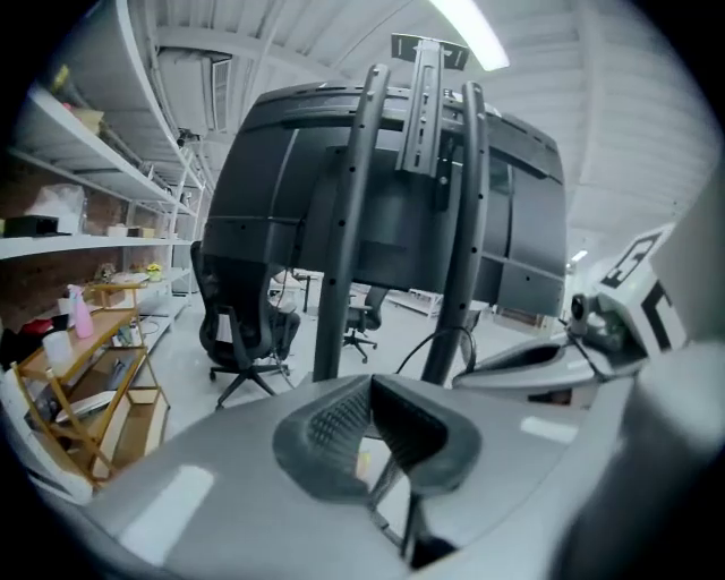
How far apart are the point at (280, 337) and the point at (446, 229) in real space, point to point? approximately 114.7 cm
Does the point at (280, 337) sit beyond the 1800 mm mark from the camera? no
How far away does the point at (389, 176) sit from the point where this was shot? approximately 32.9 cm
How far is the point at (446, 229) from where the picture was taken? approximately 32.7 cm
